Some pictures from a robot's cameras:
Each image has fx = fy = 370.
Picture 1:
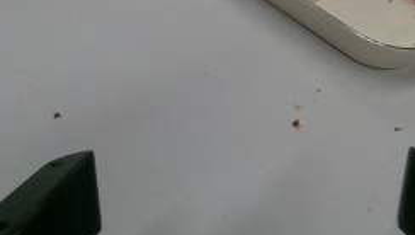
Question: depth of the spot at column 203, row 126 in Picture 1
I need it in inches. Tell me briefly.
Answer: Roughly 6.2 inches from the viewpoint.

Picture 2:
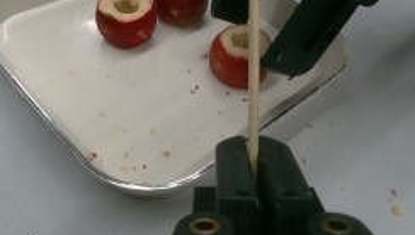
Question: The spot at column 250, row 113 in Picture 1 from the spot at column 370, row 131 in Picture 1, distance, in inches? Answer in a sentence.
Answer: It comes to 2.1 inches.

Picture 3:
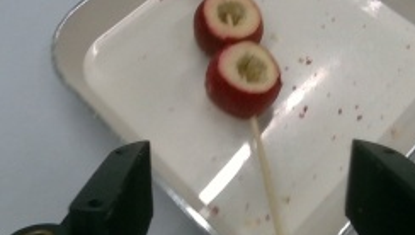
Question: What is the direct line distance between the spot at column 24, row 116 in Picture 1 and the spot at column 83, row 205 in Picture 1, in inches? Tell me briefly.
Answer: 3.3 inches

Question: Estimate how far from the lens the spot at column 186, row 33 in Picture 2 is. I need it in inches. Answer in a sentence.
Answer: It's roughly 8.2 inches from the lens.

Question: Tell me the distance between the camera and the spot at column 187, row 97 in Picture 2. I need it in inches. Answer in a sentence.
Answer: The spot at column 187, row 97 in Picture 2 sits about 6.9 inches away.

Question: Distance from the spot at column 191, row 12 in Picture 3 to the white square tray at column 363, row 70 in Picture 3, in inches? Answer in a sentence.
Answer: I get 3.5 inches.

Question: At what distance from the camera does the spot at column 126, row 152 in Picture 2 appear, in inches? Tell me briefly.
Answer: 6.0 inches.

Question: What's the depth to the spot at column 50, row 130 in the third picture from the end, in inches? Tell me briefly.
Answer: About 5.9 inches.

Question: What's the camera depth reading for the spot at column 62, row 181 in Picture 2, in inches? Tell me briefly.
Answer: Maybe 5.6 inches.

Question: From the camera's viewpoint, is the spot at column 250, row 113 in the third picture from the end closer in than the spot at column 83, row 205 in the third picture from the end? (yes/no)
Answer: No

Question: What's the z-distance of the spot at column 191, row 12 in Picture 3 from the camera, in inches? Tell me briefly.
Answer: Close to 7.5 inches.

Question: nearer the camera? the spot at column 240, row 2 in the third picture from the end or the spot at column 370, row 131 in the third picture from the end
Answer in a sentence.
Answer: That would be the spot at column 370, row 131 in the third picture from the end.

